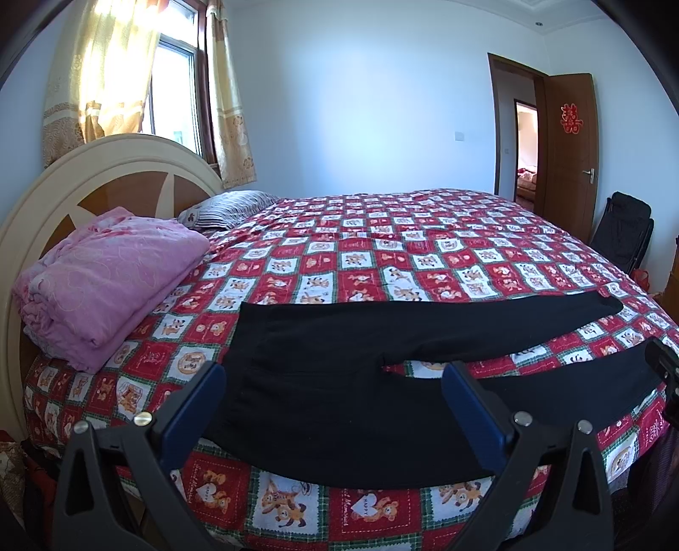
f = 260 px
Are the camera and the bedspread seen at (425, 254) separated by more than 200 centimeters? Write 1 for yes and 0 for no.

0

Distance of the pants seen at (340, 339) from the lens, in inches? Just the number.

15.8

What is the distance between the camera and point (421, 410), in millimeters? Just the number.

271

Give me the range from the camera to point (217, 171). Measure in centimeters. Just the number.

161.8

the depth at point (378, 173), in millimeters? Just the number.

2270

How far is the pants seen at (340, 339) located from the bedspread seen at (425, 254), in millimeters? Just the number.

421

